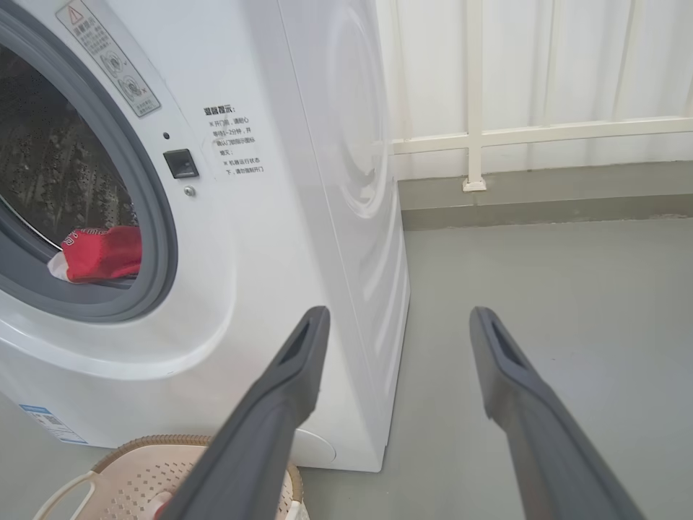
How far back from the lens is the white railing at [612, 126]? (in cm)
86.4 centimetres, roughly.
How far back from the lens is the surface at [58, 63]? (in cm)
26.1 centimetres, roughly.
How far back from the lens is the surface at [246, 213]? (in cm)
27.4 centimetres, roughly.
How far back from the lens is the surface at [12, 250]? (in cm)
44.8 centimetres, roughly.
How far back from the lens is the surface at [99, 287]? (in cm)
45.7 centimetres, roughly.
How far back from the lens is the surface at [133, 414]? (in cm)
50.6 centimetres, roughly.
